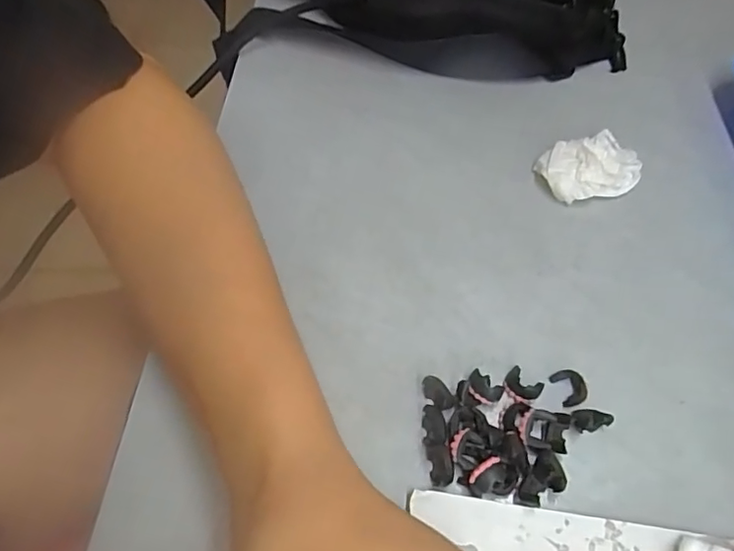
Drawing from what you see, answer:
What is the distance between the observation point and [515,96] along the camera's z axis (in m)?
0.344

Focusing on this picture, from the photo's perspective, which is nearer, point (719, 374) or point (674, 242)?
point (719, 374)

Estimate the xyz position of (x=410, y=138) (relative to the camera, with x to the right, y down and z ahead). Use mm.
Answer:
(26, -79, 326)

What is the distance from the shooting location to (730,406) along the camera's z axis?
23.1 centimetres

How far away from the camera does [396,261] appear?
0.906 ft

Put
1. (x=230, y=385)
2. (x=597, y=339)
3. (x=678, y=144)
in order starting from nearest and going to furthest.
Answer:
(x=230, y=385) → (x=597, y=339) → (x=678, y=144)

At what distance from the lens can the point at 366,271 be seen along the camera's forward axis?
0.272m

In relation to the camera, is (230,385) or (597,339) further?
(597,339)

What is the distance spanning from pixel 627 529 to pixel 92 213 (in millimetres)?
253

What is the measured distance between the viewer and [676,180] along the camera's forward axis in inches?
11.91

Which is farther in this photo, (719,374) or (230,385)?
(719,374)

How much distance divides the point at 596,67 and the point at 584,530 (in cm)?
27.9

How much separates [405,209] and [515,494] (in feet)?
0.483

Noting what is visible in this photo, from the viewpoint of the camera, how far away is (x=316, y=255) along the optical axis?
10.93 inches

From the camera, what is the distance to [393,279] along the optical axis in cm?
26.9

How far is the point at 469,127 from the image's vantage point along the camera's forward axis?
1.084 ft

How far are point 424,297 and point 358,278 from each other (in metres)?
0.033

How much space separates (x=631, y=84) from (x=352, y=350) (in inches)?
9.76

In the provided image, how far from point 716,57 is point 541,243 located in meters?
0.195

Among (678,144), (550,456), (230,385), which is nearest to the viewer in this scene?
(230,385)

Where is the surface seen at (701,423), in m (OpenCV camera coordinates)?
(0.141, 0.062, 0.228)

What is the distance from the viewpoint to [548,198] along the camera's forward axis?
0.971 ft

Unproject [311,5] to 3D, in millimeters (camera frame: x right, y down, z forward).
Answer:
(-35, -172, 365)
